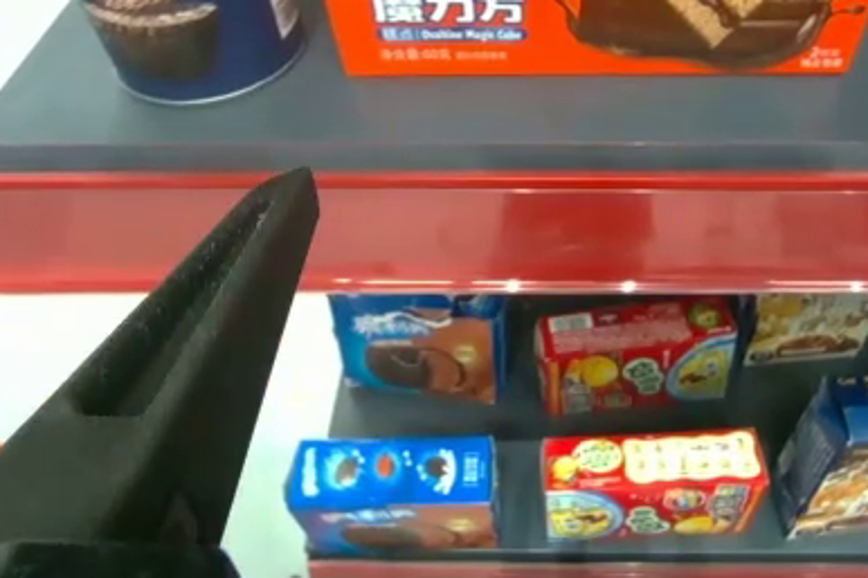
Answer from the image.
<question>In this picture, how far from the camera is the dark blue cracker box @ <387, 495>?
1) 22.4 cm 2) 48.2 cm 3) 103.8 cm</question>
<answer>2</answer>
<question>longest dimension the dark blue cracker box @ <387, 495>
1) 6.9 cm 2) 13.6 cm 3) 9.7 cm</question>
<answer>2</answer>
